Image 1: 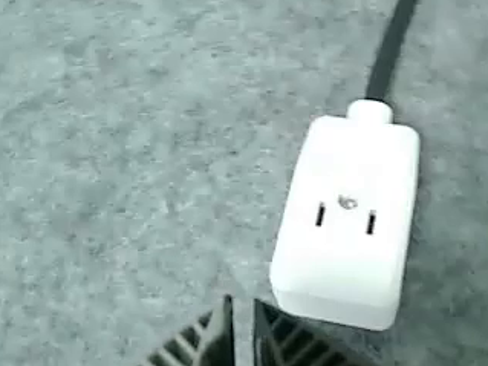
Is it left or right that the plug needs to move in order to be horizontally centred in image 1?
left
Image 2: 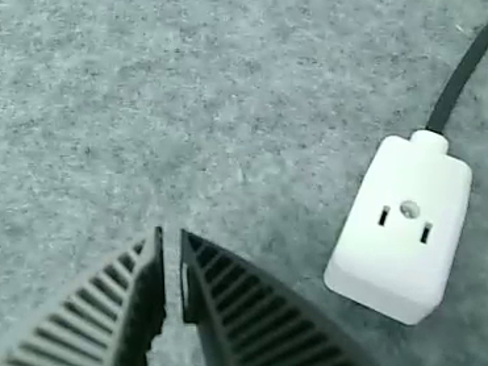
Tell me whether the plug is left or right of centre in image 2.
right
